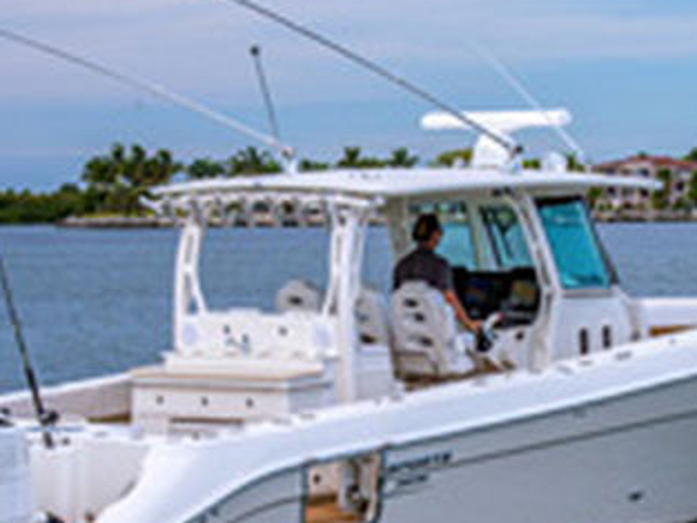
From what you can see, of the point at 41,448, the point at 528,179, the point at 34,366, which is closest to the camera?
the point at 41,448

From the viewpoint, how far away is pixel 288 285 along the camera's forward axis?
490 inches

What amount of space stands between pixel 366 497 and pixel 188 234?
236 centimetres

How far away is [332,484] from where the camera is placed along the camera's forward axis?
11323 millimetres

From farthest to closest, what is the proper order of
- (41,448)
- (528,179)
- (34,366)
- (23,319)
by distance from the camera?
(23,319) > (34,366) > (528,179) > (41,448)

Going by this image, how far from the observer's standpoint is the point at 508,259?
516 inches

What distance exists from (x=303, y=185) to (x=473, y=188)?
4.24ft

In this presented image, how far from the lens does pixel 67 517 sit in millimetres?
10637

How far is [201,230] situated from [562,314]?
2579 mm

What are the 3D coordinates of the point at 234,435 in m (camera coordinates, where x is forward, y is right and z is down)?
(10.17, -0.64, 0.98)

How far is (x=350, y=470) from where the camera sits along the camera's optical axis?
10838mm

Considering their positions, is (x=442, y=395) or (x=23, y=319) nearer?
(x=442, y=395)

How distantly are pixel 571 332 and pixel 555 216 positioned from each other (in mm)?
853

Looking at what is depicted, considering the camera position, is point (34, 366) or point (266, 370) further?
point (34, 366)

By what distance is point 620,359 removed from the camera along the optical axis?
1196 cm

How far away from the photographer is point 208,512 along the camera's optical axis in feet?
32.5

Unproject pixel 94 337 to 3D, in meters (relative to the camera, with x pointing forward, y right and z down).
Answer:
(37.45, -5.25, 1.56)

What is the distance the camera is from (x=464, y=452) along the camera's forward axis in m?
11.1

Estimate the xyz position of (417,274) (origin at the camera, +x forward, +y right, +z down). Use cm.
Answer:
(1248, 47, 9)

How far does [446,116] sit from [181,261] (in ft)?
10.5

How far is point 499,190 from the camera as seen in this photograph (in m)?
12.6

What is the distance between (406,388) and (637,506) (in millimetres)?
1783

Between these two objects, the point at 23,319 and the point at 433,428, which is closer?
the point at 433,428
